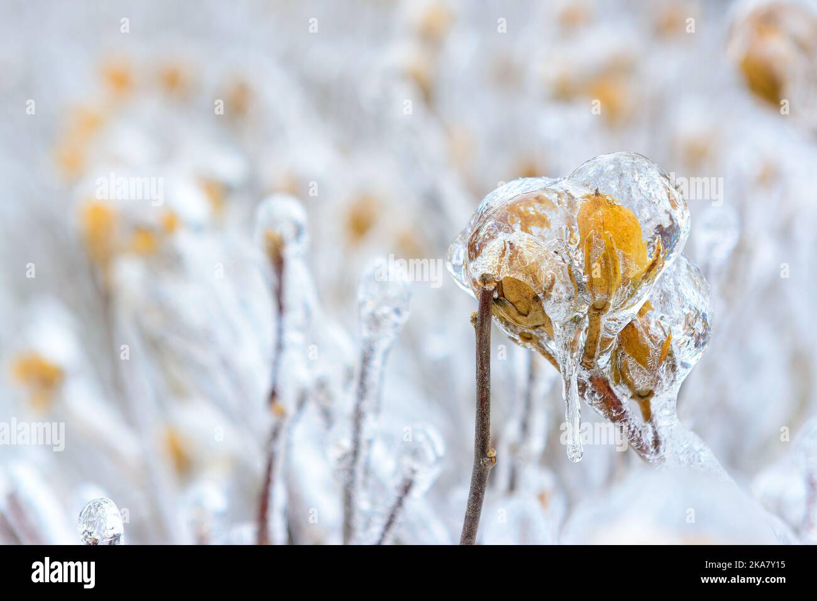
Tell me the distance from the camera to the frozen seed pod at (572, 260). Reply in plain English.
13 cm.

Would the brown twig at (482, 415) be farther from the viewpoint than the ice droplet at (383, 303)?
no

The point at (811, 17) and the icicle at (571, 386): which one is nearer to the camera? Reply in plain English.
The icicle at (571, 386) is nearer the lens.

I'm checking: the thin branch at (274, 405) further than 32 cm from the camera?
no

the depth at the ice-covered branch tip at (280, 258)? Reply in plain English.
It's roughly 18 cm from the lens.

Estimate the distance between the camera and the point at (571, 244). Reply in plain English.
Approximately 13 cm.

Depth of the point at (595, 279) from the viewer? Reply in plain English.
13 cm from the camera.

Tell me how far into the scene the point at (577, 220) sits, measured from the camera. Reply in plain English.
Estimated at 13 cm.

